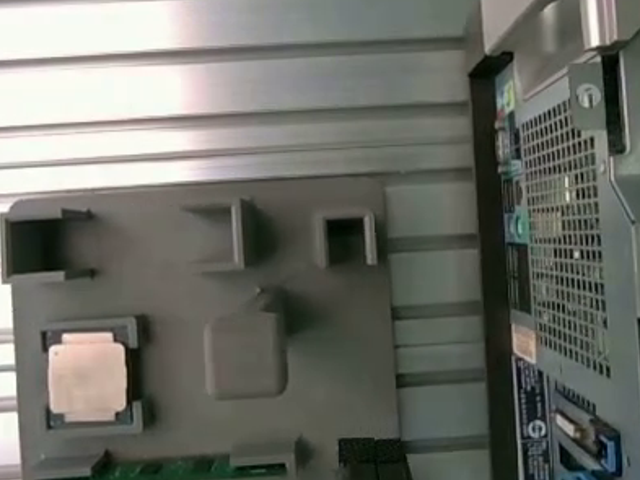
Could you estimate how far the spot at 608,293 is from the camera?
0.237 m

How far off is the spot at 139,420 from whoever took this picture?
0.365 m

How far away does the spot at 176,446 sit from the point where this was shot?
0.378 m

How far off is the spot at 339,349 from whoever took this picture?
0.379 m

